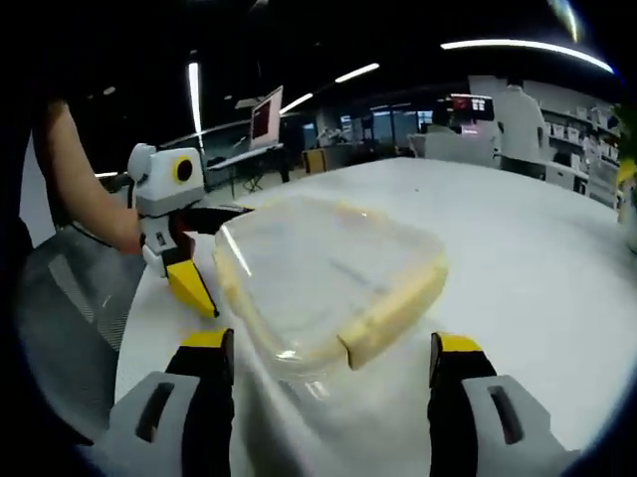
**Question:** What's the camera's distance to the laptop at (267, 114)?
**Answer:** 74.6 centimetres.

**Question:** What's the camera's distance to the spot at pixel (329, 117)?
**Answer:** 495.9 centimetres.

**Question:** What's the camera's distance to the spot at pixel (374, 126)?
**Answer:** 456.8 centimetres.

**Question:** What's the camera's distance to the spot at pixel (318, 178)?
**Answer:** 74.3 centimetres.

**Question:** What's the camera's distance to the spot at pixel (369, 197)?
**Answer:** 44.7 centimetres.

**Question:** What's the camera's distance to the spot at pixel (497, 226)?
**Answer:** 24.9 centimetres.

